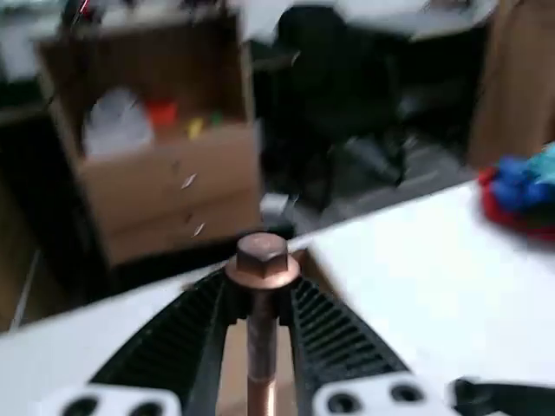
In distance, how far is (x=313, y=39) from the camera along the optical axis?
1863 millimetres

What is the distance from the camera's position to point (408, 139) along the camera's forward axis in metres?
2.445

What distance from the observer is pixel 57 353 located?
426 mm

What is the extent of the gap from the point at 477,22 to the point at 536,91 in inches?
22.31

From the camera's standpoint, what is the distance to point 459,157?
2209mm

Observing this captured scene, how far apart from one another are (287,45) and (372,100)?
0.496 meters

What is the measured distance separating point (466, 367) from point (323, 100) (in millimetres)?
1788

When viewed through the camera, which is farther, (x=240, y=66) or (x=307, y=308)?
(x=240, y=66)

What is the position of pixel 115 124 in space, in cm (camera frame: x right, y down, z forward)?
(-48.9, -25.2, 118.4)

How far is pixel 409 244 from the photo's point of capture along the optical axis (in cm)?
51.1

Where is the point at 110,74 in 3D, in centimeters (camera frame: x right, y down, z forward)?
(-54.3, -43.1, 127.4)

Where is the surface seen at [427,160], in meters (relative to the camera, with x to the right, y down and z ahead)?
(0.838, -0.265, 2.205)

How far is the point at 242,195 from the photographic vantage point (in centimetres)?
132.6

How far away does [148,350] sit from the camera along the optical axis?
8.9cm

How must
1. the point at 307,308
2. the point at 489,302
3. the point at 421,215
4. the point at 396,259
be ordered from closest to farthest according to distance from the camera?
1. the point at 307,308
2. the point at 489,302
3. the point at 396,259
4. the point at 421,215

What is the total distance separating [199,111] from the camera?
1.383m

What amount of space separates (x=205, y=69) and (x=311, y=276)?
1.106m

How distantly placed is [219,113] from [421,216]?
0.946 meters

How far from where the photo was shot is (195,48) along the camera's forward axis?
1316 millimetres

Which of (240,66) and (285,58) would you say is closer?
(240,66)

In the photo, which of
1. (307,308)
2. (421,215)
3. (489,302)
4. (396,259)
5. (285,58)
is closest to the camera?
(307,308)

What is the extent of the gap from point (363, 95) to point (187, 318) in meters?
2.064

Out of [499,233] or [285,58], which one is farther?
[285,58]
